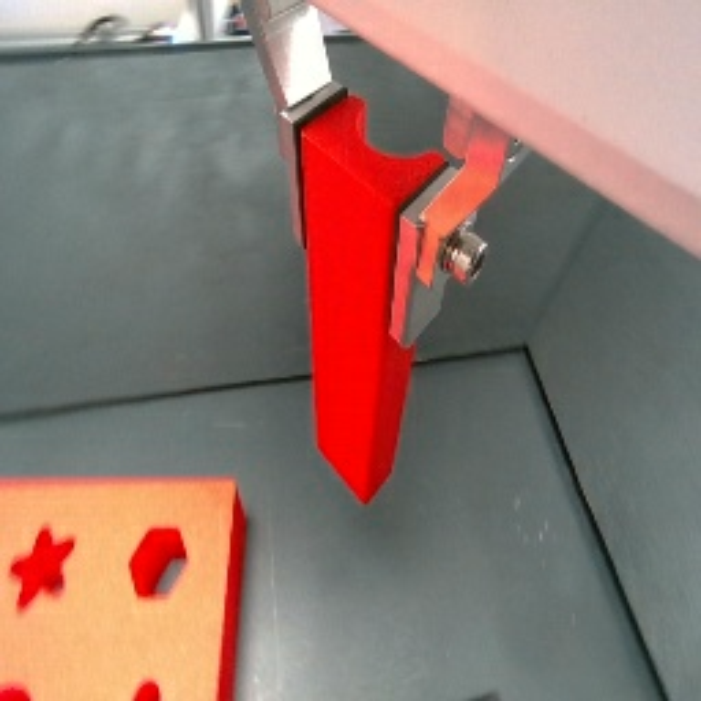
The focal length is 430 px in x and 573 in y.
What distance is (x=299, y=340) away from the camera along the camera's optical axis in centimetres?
37.9

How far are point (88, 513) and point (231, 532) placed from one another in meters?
0.09

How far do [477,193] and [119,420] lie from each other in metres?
0.35

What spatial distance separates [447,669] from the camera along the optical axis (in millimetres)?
288

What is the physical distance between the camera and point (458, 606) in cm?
30.7

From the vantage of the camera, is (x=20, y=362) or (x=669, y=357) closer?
(x=669, y=357)

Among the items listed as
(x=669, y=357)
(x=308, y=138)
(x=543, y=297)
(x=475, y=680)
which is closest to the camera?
(x=308, y=138)

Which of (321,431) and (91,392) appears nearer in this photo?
(321,431)

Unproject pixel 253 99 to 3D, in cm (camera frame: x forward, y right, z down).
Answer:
(34.5, -7.2, -15.3)

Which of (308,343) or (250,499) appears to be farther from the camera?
(308,343)

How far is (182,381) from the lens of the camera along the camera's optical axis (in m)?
0.37

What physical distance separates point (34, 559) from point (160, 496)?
7.7 centimetres

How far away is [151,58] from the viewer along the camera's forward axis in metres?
0.33

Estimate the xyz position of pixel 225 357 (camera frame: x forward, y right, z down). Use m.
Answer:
(0.373, -0.102, 0.004)

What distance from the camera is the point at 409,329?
138 mm

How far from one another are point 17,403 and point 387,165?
37.5 cm

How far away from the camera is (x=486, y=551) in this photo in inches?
12.83

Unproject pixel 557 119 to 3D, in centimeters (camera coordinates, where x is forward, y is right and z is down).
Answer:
(6.4, 3.2, -2.6)

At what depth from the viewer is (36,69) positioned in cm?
32.3

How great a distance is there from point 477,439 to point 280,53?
0.31 metres

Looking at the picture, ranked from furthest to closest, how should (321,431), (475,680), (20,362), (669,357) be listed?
(20,362) → (669,357) → (475,680) → (321,431)

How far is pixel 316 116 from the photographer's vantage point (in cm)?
13.3
